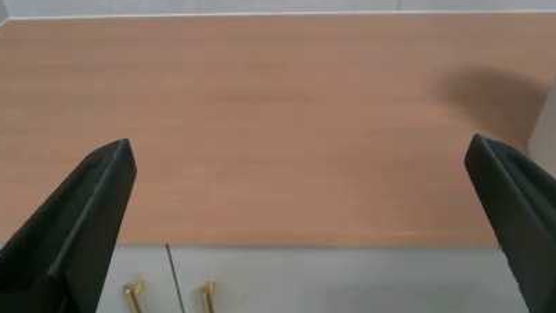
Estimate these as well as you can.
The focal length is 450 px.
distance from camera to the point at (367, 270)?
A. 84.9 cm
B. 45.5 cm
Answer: B
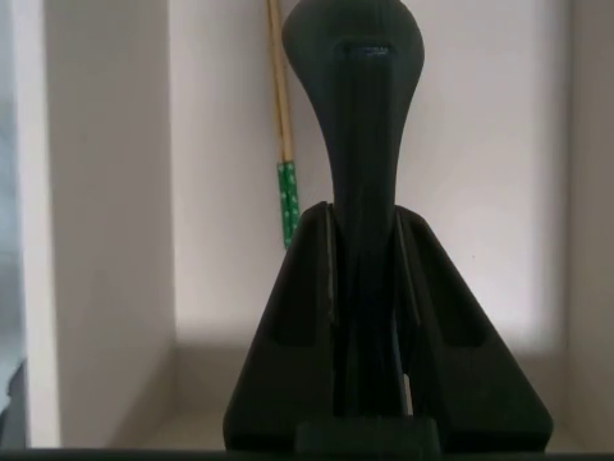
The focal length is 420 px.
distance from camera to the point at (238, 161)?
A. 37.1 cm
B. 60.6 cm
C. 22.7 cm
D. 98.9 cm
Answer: A
